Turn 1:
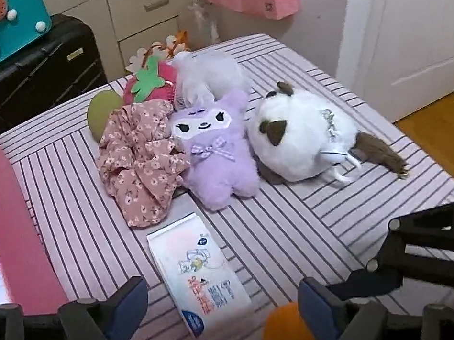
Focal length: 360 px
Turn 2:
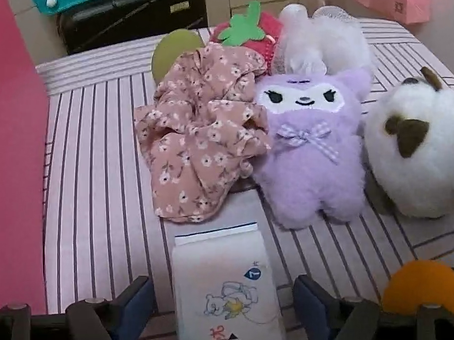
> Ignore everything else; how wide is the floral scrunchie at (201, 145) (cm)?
6.7
